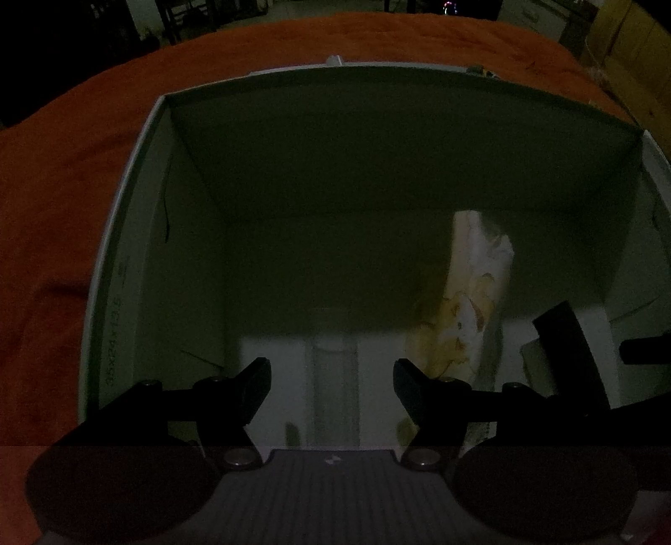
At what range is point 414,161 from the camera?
196 mm

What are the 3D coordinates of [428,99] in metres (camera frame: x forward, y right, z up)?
(0.147, 0.055, 0.110)

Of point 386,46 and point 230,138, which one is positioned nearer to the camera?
point 230,138

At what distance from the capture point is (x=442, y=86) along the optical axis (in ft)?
0.447

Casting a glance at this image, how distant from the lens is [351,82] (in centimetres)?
13.4

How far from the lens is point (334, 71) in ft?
0.424

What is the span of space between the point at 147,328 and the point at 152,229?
4.8cm

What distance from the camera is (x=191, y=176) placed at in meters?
0.177

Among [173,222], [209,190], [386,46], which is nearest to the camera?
[173,222]

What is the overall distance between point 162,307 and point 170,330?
1.3cm

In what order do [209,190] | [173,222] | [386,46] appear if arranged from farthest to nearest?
[386,46], [209,190], [173,222]

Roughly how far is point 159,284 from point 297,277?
0.366 ft

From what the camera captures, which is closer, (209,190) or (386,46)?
(209,190)

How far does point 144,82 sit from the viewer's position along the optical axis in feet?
1.320

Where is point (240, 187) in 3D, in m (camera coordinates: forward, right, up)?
(0.207, -0.065, 0.075)

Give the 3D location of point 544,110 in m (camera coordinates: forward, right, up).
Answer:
(0.141, 0.139, 0.118)

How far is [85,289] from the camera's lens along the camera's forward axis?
235 millimetres

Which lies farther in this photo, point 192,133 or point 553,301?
point 553,301

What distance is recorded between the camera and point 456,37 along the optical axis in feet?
1.460

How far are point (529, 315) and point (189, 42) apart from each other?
31.29 inches

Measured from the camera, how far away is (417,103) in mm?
150

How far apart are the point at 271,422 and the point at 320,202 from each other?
16.3 centimetres

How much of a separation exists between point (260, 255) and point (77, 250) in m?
0.221
